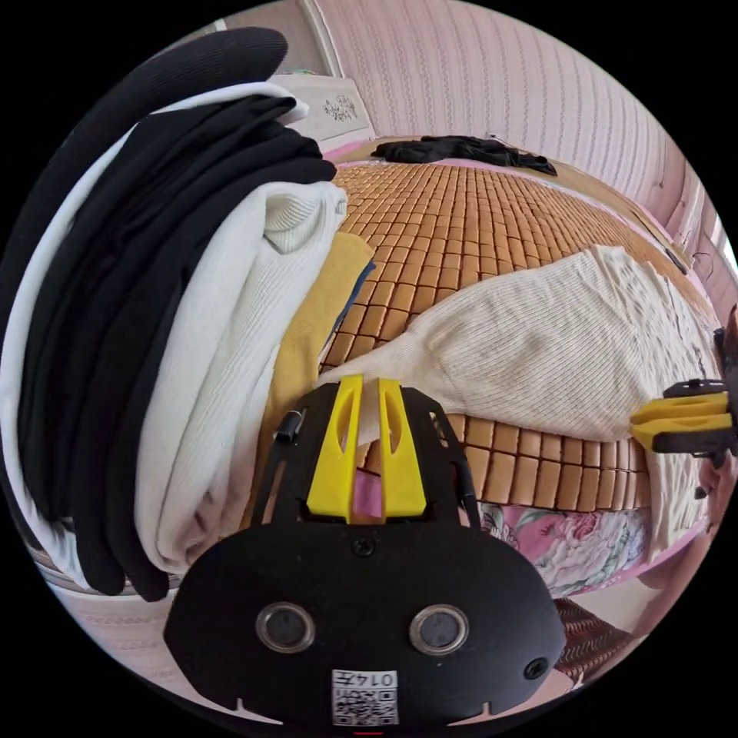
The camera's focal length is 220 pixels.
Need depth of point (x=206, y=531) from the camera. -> 9.4cm.
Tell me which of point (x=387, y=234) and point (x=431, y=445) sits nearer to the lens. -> Point (x=431, y=445).
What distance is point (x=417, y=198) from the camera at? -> 38.9cm.
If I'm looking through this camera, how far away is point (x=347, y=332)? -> 25.3cm.
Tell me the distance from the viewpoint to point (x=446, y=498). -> 6.2cm.
